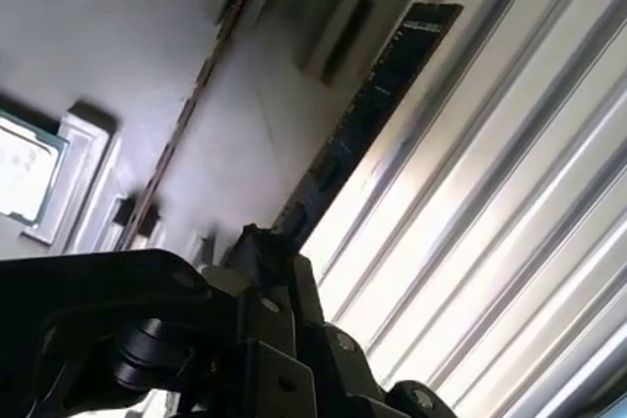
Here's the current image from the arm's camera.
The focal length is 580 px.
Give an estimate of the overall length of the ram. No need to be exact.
Maybe 3 inches.
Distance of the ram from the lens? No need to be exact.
I'd estimate 6 inches.
